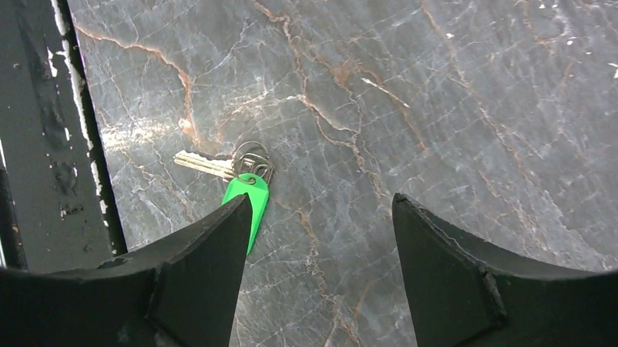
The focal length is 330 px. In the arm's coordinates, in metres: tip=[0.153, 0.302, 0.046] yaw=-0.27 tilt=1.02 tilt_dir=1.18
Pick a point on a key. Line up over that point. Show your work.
Key: pixel (216, 166)
Spot straight below the gripper: (310, 201)
Offset right in the image ≈ -0.052 m
Offset up in the image ≈ 0.019 m
Image right, in the arm's axes = (cos(yaw), sin(yaw)) = (cos(-0.27), sin(-0.27)) = (0.964, -0.267)
Image up, in the arm's axes = (-sin(yaw), cos(yaw)) = (0.267, 0.964)
Move = offset right × image right + offset up × image up = -0.052 × (0.964, -0.267) + 0.019 × (0.267, 0.964) = (-0.045, 0.032) m
New position = tip + move = (0.153, 0.302) + (-0.045, 0.032) = (0.108, 0.334) m
Distance to move = √((-0.045)² + 0.032²) = 0.055 m
Lined up already (within 0.02 m)? 0.055 ≥ 0.02, so no
